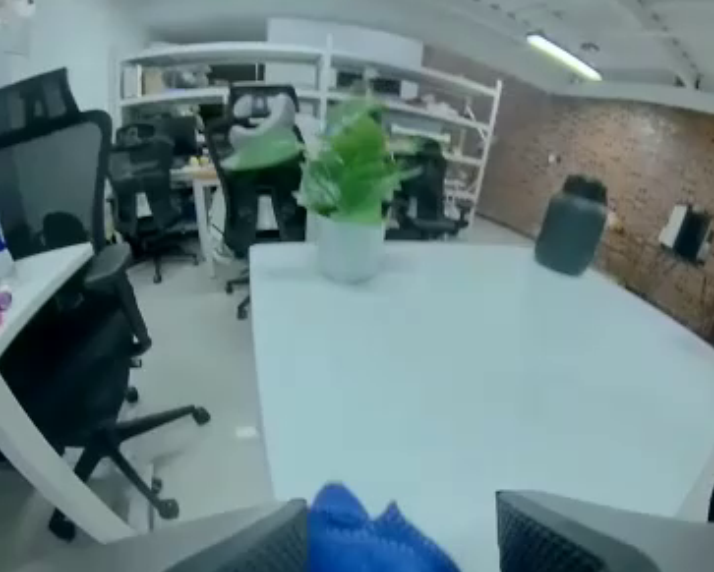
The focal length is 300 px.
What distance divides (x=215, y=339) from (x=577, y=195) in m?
1.640

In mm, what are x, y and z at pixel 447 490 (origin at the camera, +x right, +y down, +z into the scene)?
(55, 126, 150)

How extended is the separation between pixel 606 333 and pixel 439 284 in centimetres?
27.9

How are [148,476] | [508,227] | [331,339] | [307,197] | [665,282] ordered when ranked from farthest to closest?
1. [508,227]
2. [665,282]
3. [148,476]
4. [307,197]
5. [331,339]

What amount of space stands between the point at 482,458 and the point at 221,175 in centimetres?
161.8

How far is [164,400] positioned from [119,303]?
0.689 m

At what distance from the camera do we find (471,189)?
366.2 centimetres

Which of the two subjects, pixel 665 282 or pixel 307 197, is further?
pixel 665 282

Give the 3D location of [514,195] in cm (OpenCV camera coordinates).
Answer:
(255.0, -160.0, 458.4)

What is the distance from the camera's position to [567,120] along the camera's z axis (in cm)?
367.6

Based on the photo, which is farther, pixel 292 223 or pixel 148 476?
pixel 292 223

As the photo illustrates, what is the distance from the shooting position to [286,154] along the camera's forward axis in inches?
12.31

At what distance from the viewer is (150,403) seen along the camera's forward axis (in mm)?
1096

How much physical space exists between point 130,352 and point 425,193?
6.990 ft

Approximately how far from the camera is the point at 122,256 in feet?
1.851

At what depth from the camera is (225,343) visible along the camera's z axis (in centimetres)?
150.5

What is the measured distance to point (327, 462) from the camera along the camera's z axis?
168 mm

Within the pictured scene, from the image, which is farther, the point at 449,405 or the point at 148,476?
the point at 148,476

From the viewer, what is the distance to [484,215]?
516.1 cm

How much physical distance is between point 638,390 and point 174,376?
159.6 centimetres

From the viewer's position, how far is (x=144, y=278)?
2112 mm

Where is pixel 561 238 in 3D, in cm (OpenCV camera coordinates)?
(44.4, -12.2, 57.7)

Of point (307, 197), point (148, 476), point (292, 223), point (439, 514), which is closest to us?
point (439, 514)
